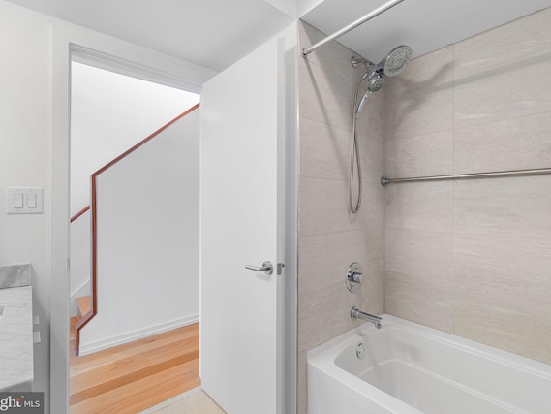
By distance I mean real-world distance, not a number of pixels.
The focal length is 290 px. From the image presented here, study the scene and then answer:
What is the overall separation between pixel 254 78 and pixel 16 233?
130 centimetres

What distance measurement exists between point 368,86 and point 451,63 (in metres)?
0.52

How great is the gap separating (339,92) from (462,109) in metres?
0.68

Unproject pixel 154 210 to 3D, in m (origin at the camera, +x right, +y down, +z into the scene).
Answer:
(-1.16, 0.04, 2.81)

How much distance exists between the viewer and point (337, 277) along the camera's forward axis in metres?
1.56

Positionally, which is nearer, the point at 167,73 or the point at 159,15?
the point at 159,15

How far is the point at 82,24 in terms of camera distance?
1457 mm

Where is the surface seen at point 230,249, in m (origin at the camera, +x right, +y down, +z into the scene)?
(-0.25, 0.24, 1.61)

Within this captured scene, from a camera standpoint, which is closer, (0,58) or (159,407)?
(0,58)

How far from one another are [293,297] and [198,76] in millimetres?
1474

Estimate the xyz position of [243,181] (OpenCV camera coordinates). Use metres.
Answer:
(-0.17, -0.13, 1.51)

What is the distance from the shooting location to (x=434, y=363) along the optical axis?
1547 millimetres

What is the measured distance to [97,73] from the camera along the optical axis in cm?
299

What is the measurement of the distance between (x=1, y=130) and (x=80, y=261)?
6.77 ft

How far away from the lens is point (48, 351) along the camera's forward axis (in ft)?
4.55

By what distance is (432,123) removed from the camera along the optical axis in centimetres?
165

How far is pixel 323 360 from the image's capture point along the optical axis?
4.63 ft

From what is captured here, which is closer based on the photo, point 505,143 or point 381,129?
point 505,143

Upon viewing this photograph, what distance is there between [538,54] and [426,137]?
1.93ft

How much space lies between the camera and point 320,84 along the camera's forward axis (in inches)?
57.9

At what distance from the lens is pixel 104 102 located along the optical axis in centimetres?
304
